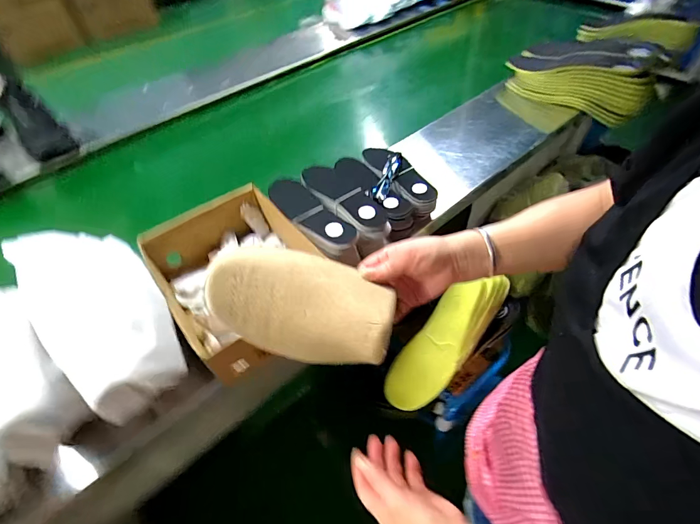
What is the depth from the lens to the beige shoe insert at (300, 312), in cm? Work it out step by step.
Edges: (205, 282), (392, 329)
Actual size across the line of sight ≈ 19.1 cm
Size in pixels = √((392 − 205)² + (329 − 282)²) = 193 px
Focal length ≈ 360 px
Distance from the camera = focal length × actual size / size in pixels = 360 × 19.1 / 193 = 35.6 cm
